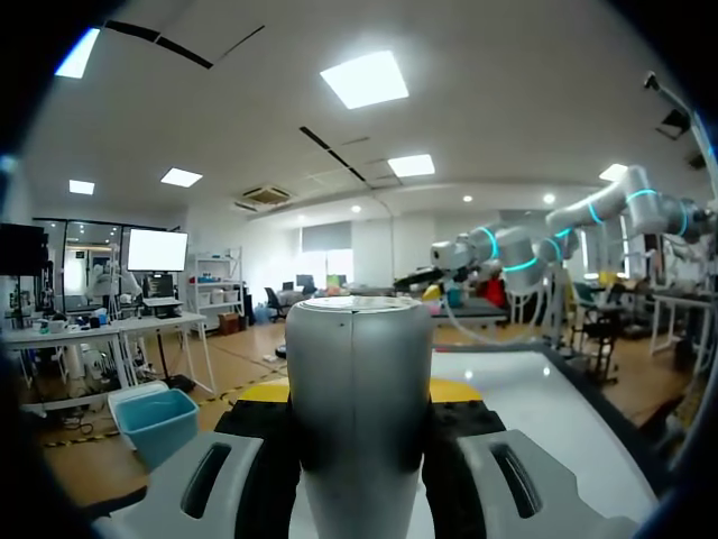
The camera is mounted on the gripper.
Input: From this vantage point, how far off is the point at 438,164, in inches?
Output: 121.0 in
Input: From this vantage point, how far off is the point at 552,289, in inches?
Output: 69.8 in
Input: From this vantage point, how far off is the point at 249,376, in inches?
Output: 84.5 in
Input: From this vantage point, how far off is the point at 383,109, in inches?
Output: 74.7 in
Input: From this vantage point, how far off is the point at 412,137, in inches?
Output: 95.1 in
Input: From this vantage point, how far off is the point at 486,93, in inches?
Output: 57.7 in
